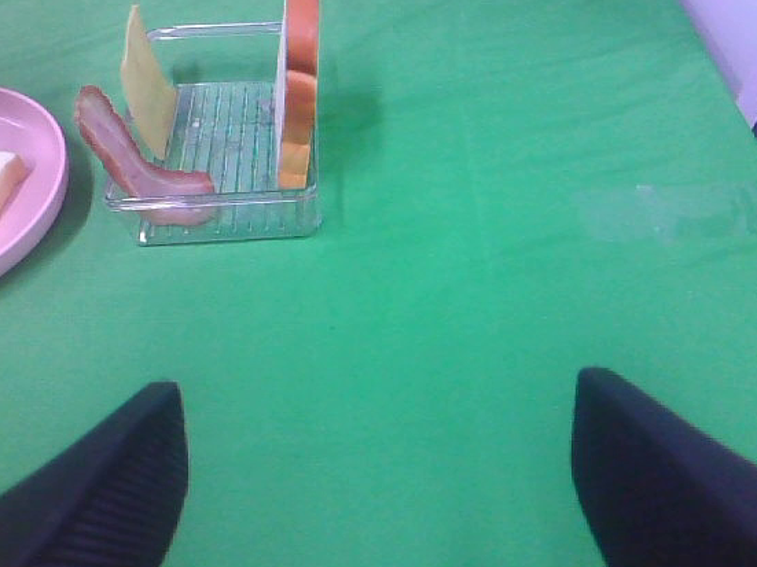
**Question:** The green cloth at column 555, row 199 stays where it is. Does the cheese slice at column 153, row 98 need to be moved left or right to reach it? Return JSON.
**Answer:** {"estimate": "right"}

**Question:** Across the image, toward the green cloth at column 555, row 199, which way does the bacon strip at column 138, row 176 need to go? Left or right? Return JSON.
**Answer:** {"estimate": "right"}

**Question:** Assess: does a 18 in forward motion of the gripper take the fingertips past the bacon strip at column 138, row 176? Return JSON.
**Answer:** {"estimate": true}

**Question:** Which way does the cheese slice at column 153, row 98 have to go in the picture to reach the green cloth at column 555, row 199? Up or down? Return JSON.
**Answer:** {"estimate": "down"}

